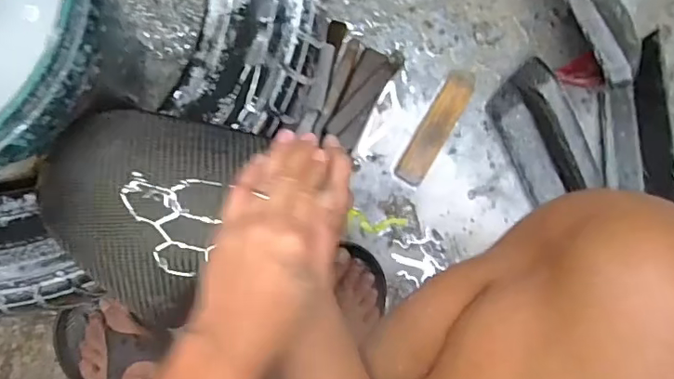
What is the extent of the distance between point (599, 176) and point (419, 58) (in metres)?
0.287

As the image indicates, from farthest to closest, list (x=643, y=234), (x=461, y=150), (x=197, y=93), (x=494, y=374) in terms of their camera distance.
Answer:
(x=461, y=150)
(x=197, y=93)
(x=494, y=374)
(x=643, y=234)

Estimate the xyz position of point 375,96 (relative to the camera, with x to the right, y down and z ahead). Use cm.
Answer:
(4.8, -11.9, 67.6)

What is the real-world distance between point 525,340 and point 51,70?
0.333m

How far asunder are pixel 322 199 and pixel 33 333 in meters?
0.466

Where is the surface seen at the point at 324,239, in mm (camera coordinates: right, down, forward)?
(-9, 35, 373)

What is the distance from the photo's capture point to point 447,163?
71.3cm

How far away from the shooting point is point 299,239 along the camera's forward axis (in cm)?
35.3

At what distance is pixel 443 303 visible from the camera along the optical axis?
13.35 inches

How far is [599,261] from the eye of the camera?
26.3 centimetres

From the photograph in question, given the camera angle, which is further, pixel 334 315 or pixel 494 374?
pixel 334 315

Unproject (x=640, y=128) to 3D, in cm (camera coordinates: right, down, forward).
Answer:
(40.4, -8.1, 71.6)

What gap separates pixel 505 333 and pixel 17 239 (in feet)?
1.236

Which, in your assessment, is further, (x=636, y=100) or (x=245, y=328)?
(x=636, y=100)

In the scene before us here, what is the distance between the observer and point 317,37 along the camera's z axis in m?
0.473

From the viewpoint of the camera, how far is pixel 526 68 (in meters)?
0.725

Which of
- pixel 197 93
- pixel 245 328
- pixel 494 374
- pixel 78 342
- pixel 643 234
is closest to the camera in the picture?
pixel 643 234

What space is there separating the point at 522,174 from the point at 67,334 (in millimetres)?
606

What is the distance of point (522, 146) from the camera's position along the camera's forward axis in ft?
2.309

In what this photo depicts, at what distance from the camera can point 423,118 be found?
2.309 feet

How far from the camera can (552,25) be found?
0.742m

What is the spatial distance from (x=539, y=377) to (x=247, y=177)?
0.749 ft

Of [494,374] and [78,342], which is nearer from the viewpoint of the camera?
[494,374]
